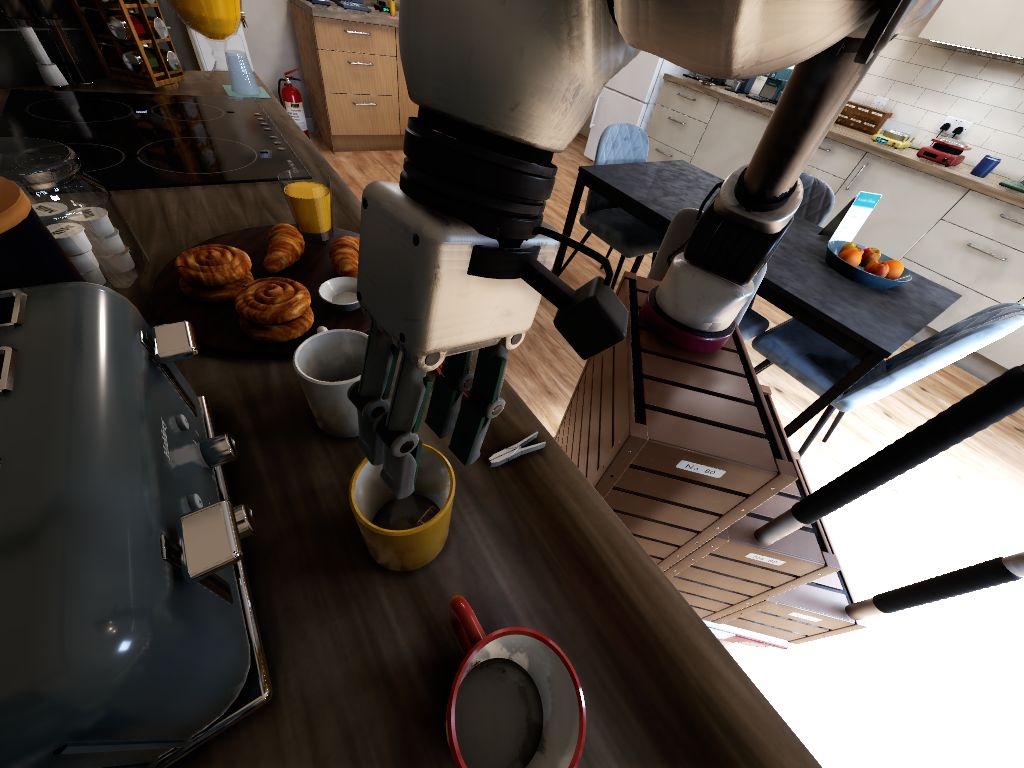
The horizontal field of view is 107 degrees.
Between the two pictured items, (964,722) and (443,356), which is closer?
(443,356)

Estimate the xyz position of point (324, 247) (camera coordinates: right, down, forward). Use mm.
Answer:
(-315, -229, 636)

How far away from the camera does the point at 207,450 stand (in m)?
0.303

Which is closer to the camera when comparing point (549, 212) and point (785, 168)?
point (785, 168)

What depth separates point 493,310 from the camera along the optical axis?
17.9cm

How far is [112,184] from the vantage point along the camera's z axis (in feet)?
2.224

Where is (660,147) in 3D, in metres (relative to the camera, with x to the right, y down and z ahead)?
(1.435, -2.285, 3.655)

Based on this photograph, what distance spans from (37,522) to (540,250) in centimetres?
24.7

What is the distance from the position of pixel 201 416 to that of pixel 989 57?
14.347 ft

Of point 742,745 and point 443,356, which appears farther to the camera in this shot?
point 742,745

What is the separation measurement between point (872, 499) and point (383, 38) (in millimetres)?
4291

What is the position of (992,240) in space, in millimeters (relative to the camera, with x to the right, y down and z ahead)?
(2828, -845, 2227)

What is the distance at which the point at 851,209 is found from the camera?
1541 mm

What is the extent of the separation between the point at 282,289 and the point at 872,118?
4097mm

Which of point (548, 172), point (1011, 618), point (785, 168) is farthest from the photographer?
point (1011, 618)

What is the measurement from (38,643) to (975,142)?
437.0 centimetres

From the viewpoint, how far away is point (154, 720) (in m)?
0.175

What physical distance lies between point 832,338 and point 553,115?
1.460 metres

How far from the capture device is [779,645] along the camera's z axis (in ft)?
3.530

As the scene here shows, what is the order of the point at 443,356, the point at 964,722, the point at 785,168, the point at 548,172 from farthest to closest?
the point at 964,722 → the point at 785,168 → the point at 443,356 → the point at 548,172

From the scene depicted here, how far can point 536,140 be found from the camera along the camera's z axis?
13.3 centimetres

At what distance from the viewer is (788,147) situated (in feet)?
1.501

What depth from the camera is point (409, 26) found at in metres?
0.119
